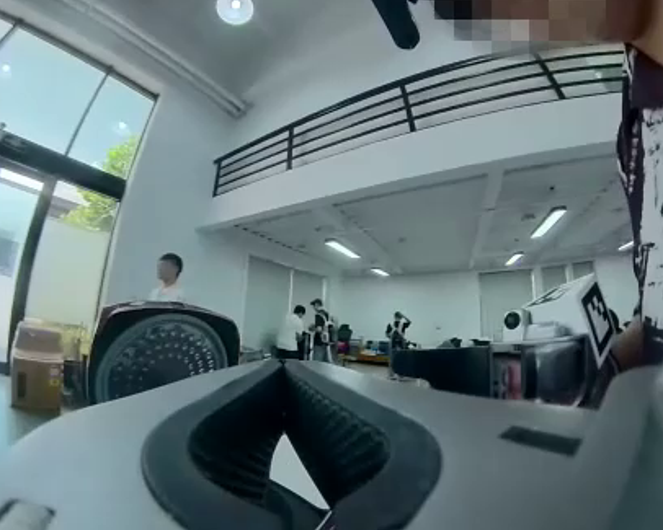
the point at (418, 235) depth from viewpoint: 165.2 in
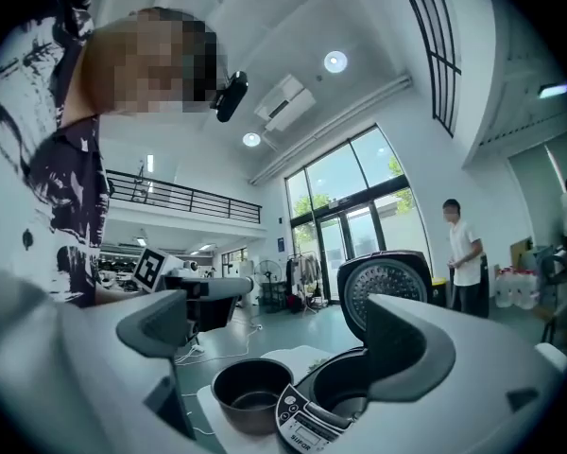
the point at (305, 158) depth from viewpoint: 170.5 in
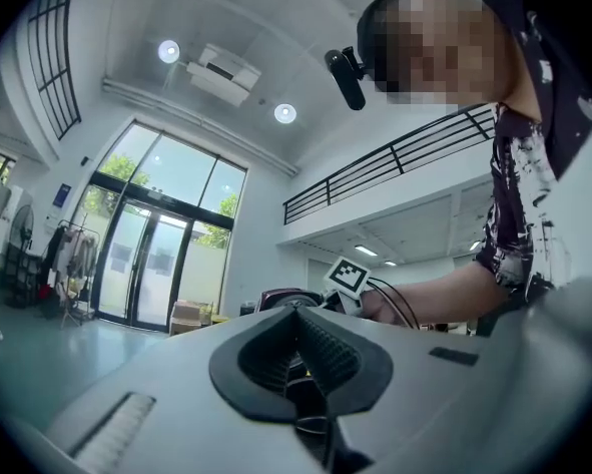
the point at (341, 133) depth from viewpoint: 134.4 in
